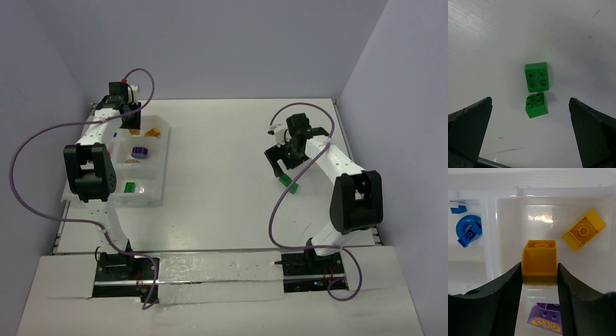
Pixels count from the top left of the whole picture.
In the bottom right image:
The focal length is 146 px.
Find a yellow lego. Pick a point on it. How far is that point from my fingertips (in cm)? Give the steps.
Where the fingertips would meet: at (539, 264), depth ~ 14.9 cm
Yellow lego: at (539, 257), depth ~ 13.7 cm
Forward = object depth - fingertip depth = 13.7 - 14.9 = -1.2 cm
Right of the fingertips ~ 0.1 cm
Down from the fingertips ~ -0.9 cm
Total distance = sqrt(forward**2 + right**2 + down**2) = sqrt((-1.2)**2 + 0.1**2 + (-0.9)**2) = 1.5 cm
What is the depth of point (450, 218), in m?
0.243
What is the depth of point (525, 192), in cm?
15.0
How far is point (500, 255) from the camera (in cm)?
16.8
